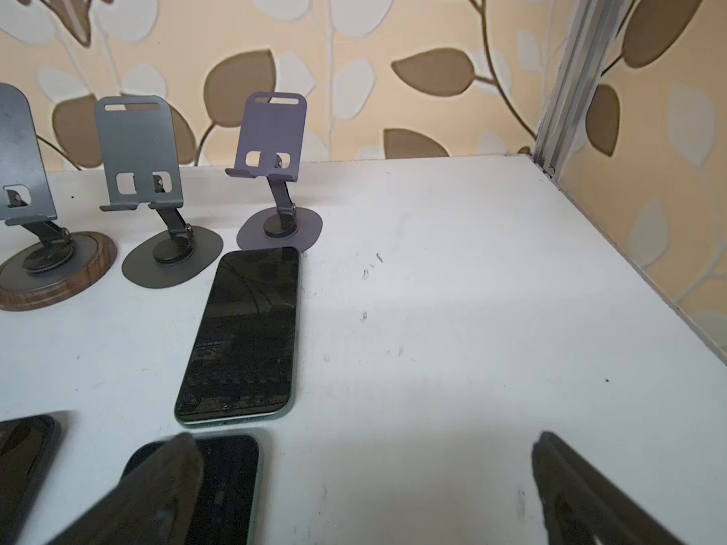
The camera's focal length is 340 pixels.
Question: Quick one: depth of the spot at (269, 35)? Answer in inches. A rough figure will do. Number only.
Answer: 16

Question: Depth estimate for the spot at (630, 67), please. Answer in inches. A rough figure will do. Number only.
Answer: 15

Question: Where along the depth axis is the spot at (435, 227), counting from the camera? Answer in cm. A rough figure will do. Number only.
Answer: 34

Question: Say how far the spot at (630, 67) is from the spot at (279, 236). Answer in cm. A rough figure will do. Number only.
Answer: 43

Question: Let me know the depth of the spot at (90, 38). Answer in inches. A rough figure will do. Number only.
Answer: 15

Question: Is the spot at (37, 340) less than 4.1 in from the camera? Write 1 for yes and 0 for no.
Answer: 0

